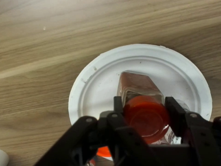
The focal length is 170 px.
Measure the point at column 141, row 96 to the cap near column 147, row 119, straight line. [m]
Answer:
0.023 metres
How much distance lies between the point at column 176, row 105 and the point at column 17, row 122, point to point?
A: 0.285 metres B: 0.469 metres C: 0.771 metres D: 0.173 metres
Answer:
A
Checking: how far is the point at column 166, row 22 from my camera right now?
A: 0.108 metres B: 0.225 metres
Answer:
B
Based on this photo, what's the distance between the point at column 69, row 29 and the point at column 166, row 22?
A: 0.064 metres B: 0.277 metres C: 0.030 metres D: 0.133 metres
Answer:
D
